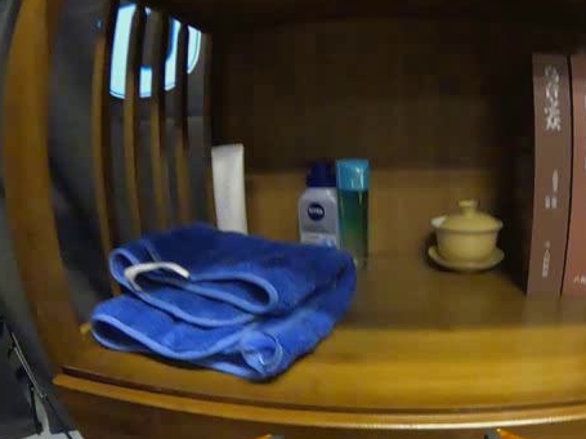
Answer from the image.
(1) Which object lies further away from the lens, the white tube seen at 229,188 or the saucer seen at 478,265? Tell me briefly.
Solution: The white tube is further away.
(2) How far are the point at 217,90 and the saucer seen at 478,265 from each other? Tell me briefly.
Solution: Roughly 42.0cm.
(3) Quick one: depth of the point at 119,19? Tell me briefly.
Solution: That's 34.8cm.
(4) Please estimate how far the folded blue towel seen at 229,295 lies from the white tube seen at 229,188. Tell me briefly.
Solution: That's roughly 22.8cm.
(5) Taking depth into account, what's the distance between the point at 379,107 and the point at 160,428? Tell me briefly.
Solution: approx 45.9cm
